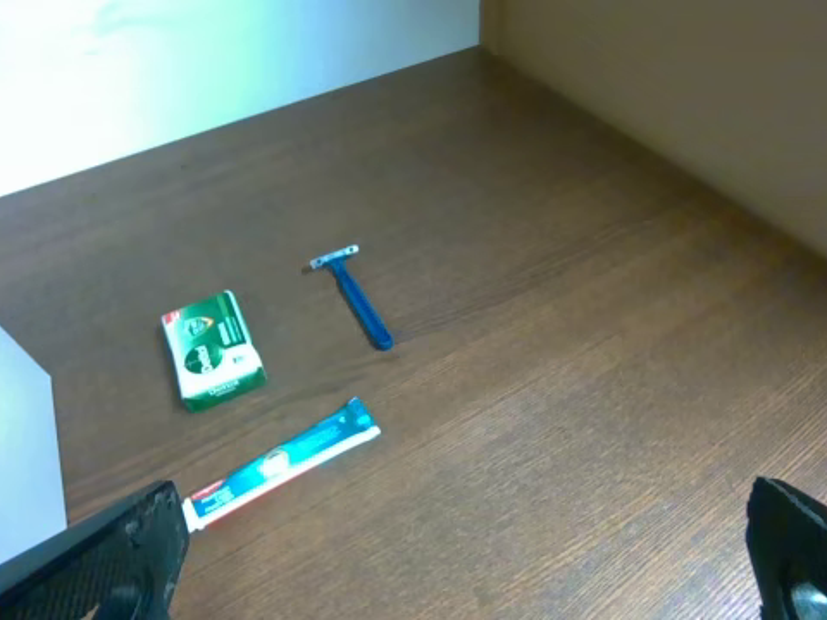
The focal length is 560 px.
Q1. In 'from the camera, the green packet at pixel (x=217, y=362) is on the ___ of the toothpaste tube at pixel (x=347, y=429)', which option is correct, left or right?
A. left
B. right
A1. A. left

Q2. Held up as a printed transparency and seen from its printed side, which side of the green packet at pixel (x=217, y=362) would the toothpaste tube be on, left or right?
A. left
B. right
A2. B. right

